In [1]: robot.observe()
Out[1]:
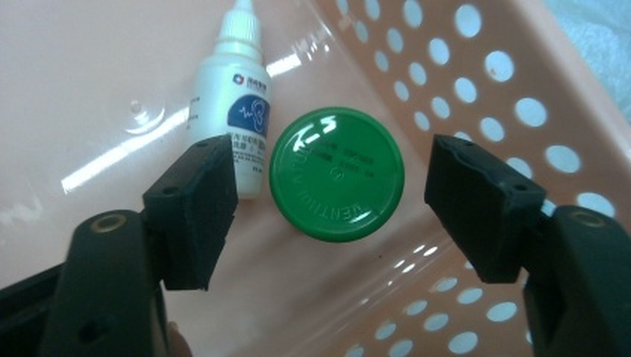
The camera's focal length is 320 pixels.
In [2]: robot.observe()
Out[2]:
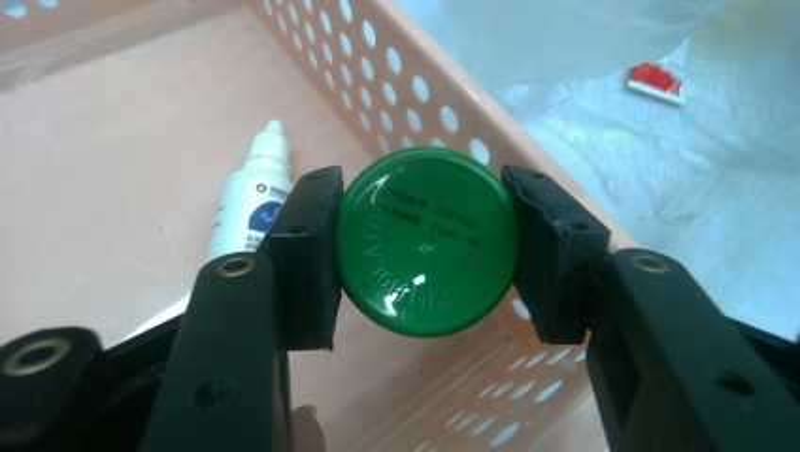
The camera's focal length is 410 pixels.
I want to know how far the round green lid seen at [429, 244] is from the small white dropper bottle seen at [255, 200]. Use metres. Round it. 0.10 metres
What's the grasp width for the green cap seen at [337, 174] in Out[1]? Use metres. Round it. 0.04 metres
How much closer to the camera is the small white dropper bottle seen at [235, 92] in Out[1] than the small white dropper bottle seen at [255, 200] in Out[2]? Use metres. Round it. 0.04 metres
